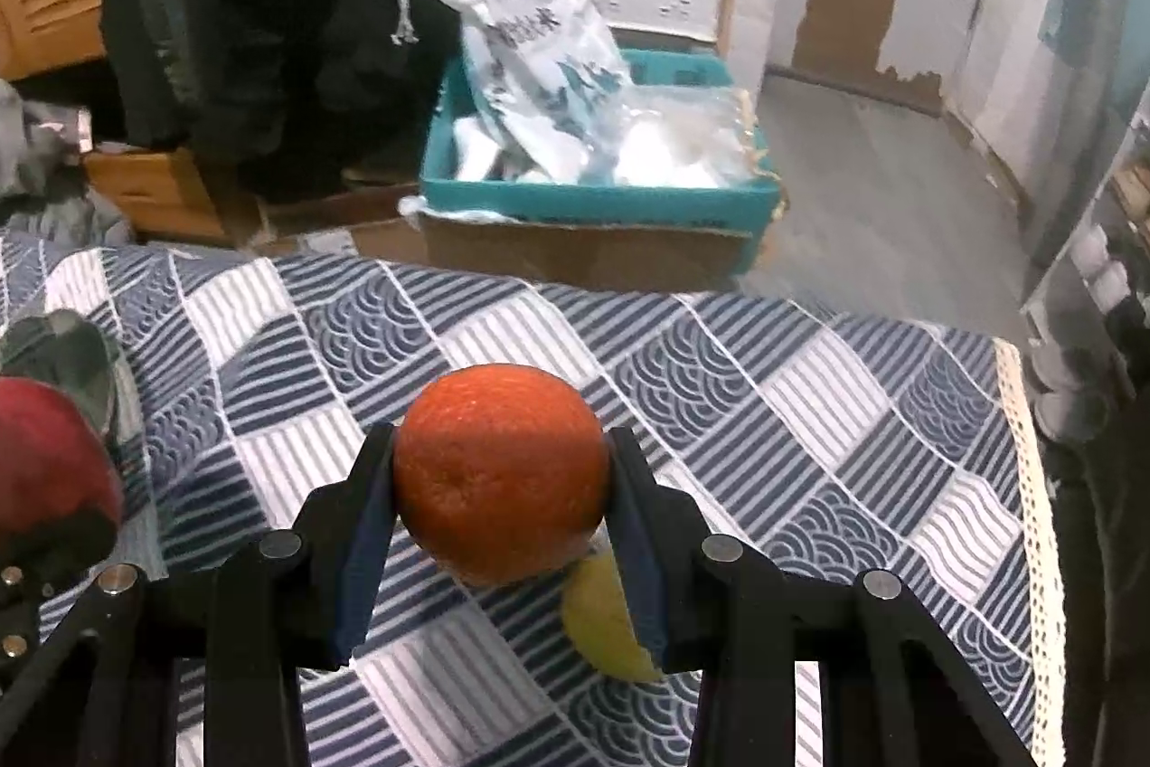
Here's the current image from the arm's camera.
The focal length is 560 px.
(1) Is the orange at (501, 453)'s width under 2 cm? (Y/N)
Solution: N
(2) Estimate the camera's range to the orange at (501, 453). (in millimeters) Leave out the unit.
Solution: 96
